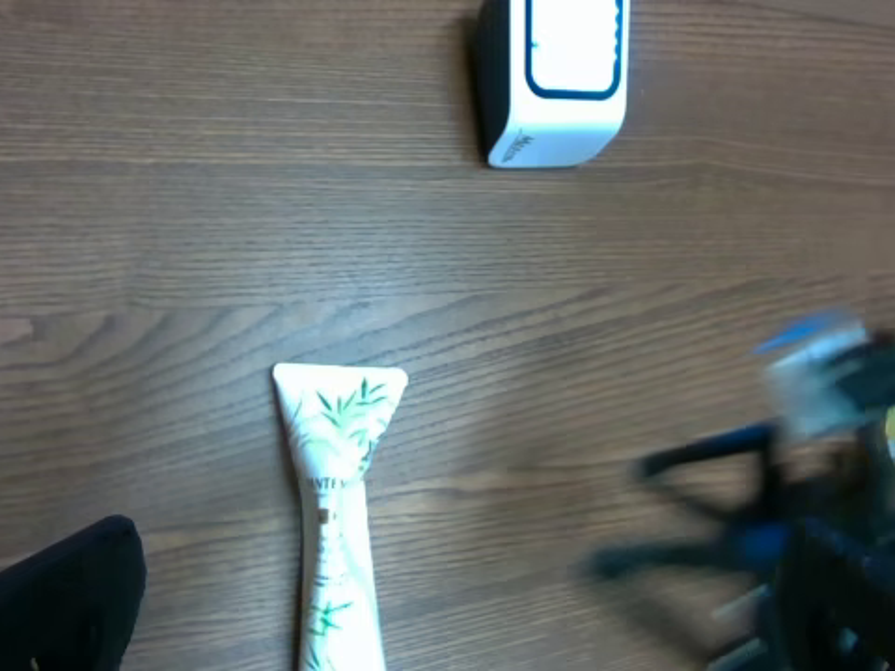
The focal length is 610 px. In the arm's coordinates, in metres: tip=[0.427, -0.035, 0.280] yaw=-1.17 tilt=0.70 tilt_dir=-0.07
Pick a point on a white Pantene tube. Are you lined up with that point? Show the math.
White Pantene tube: at (338, 399)
Spot straight below the gripper: (277, 462)
Offset right in the picture ≈ 0.034 m
Offset up in the picture ≈ 0.038 m
Picture right, in the arm's axes = (cos(yaw), sin(yaw)) = (cos(-1.17), sin(-1.17)) = (0.390, -0.921)
Picture up, in the arm's axes = (-sin(yaw), cos(yaw)) = (0.921, 0.390)
Move = offset right × picture right + offset up × picture up = 0.034 × (0.390, -0.921) + 0.038 × (0.921, 0.390) = (0.048, -0.016) m
Target = tip + move = (0.427, -0.035) + (0.048, -0.016) = (0.475, -0.051) m
Distance to move = √(0.048² + (-0.016)²) = 0.051 m
Lined up (within 0.02 m)? 0.051 ≥ 0.02, so no
